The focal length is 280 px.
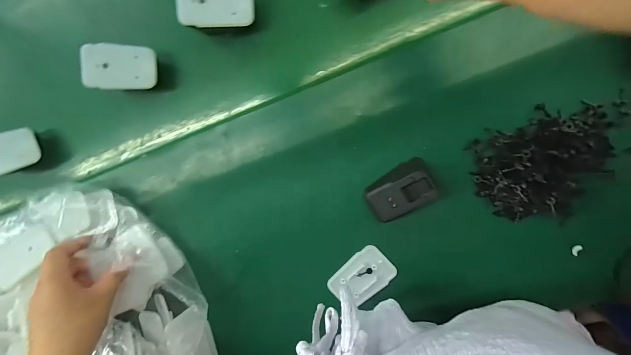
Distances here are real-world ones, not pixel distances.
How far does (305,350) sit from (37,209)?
31.6cm

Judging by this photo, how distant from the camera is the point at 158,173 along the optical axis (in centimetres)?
32.4

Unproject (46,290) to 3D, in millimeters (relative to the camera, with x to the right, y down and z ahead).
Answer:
(-234, 98, 245)

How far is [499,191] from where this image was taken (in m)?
0.274

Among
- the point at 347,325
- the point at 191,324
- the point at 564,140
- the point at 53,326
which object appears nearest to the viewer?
the point at 347,325

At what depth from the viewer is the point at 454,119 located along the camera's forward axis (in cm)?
29.9

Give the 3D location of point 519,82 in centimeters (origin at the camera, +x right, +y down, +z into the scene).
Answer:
(19.4, -9.1, 26.9)

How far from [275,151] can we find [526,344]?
0.250 m

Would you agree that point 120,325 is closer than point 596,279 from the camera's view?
No

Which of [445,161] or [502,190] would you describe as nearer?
[502,190]

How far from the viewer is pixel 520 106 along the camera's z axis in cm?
27.0

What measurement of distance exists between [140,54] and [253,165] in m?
0.156

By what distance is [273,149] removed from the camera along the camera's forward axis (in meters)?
0.300

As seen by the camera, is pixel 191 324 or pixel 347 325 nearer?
pixel 347 325

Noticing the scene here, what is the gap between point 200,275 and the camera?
31.9 cm

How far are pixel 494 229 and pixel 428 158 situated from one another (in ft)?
0.325

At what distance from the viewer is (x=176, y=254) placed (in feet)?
1.055

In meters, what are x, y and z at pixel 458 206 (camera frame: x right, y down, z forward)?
(0.151, 0.031, 0.298)

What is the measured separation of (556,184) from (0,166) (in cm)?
59.2

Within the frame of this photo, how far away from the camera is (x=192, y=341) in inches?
11.71

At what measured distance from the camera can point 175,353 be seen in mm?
298

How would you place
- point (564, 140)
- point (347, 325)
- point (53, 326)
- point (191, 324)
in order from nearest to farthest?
point (347, 325) → point (53, 326) → point (564, 140) → point (191, 324)

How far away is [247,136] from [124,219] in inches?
6.02
